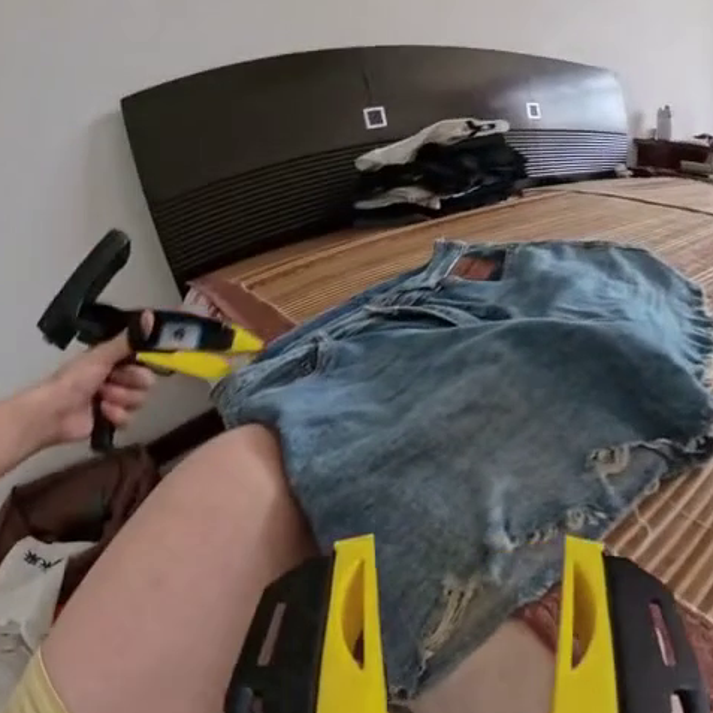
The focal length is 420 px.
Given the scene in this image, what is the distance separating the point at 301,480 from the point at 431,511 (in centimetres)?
9.9

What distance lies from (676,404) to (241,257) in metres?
1.407

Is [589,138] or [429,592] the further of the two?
[589,138]

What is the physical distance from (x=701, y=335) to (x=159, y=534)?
1.759 ft

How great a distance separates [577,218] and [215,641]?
3.523 ft

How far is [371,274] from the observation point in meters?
0.763

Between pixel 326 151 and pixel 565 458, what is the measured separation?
4.863 ft

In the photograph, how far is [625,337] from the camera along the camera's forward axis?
10.56 inches

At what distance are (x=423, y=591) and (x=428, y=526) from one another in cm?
4.0

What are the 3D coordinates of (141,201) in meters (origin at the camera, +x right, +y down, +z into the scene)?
(-0.697, -0.526, 1.296)

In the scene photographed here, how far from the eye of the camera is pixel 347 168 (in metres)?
1.515

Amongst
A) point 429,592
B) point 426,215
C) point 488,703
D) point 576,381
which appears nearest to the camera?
point 488,703

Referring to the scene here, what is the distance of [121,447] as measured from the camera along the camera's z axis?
1448 mm

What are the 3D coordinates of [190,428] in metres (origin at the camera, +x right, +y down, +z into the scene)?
(-0.640, 0.236, 1.581)

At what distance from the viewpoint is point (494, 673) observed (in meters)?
0.167

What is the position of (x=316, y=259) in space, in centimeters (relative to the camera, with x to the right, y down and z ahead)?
(-9.3, -21.7, 96.8)

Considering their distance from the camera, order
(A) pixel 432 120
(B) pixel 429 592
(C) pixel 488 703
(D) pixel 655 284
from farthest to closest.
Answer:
(A) pixel 432 120, (D) pixel 655 284, (B) pixel 429 592, (C) pixel 488 703

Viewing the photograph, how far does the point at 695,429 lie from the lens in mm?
212

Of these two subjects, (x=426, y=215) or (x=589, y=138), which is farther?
(x=589, y=138)

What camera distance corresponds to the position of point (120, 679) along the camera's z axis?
0.191 m

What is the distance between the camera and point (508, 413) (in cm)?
28.2

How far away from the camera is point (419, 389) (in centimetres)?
33.3

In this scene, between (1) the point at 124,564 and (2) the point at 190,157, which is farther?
(2) the point at 190,157
